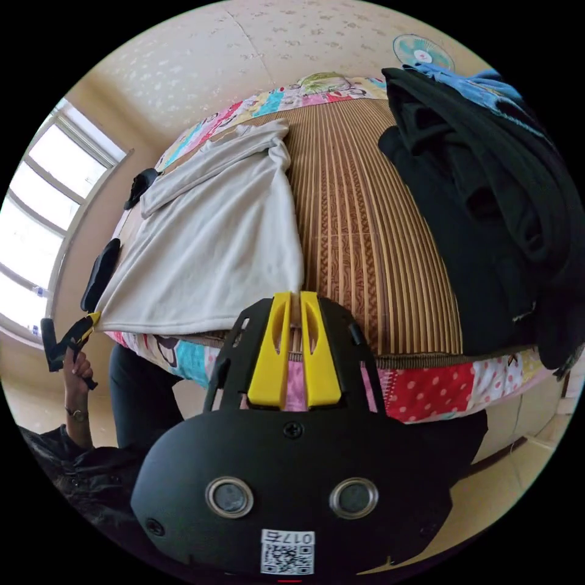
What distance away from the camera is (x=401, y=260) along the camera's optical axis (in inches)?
6.14

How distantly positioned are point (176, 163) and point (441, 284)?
1.017m

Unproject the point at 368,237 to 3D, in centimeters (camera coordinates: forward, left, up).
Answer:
(17.4, -8.4, 6.8)

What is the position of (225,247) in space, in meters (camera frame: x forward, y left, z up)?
(0.210, 0.090, 0.067)

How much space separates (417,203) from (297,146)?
277 millimetres

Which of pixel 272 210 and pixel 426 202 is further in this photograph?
pixel 272 210

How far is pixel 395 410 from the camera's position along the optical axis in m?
0.130

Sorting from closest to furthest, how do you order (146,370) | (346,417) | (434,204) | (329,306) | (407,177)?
(346,417), (329,306), (434,204), (407,177), (146,370)

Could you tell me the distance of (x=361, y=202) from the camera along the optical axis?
190mm

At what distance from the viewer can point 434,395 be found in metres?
0.117

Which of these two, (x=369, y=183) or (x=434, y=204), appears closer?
(x=434, y=204)

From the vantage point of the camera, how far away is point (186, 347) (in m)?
0.199

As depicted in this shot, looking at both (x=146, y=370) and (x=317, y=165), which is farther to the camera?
(x=146, y=370)

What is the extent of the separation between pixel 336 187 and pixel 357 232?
8.7 cm

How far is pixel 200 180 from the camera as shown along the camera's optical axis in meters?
0.299

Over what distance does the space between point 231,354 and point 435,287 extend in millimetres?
190

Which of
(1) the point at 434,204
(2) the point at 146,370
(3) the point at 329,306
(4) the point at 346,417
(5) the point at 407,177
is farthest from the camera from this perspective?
(2) the point at 146,370

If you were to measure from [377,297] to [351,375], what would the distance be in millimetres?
108

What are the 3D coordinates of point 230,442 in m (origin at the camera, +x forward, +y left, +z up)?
(0.039, 0.019, -0.044)

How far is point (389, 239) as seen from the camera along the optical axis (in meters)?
0.166

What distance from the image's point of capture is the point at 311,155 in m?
0.254

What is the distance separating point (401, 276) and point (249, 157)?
0.359m

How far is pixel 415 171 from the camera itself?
5.83 inches
